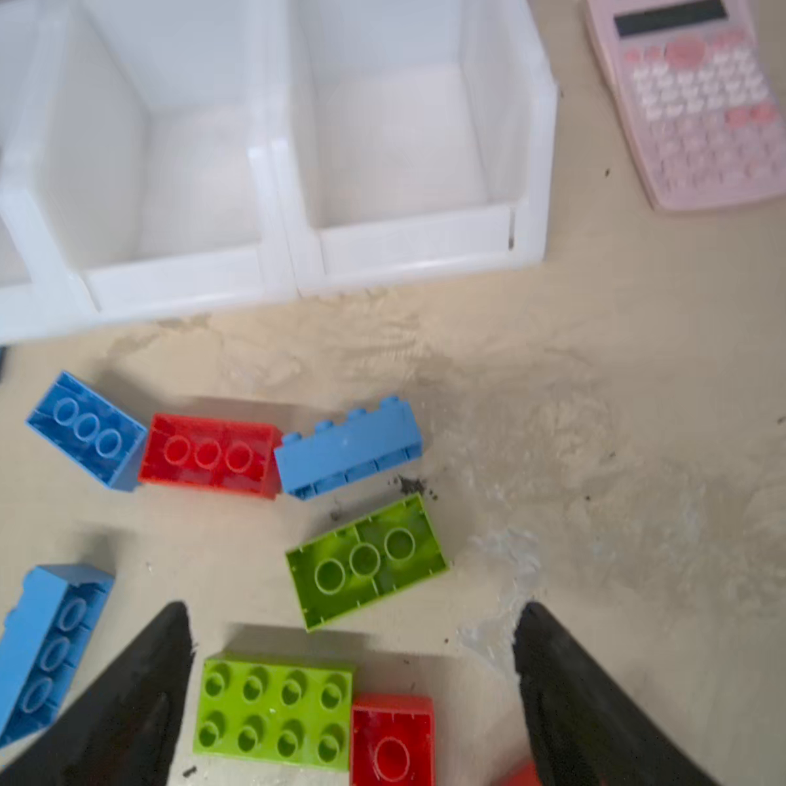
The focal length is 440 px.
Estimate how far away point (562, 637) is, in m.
0.08
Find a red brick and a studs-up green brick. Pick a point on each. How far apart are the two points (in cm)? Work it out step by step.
Red brick: pixel (392, 739), depth ≈ 17.1 cm
Studs-up green brick: pixel (273, 711), depth ≈ 18.1 cm
Offset in the image plane ≈ 4.8 cm
Depth offset = 18.1 - 17.1 = 1.0 cm
Total distance = √(offset in the image plane² + depth offset²) = √(4.8² + 1.0²) = 4.9 cm
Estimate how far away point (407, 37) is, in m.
0.27
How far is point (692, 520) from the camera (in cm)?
19.4
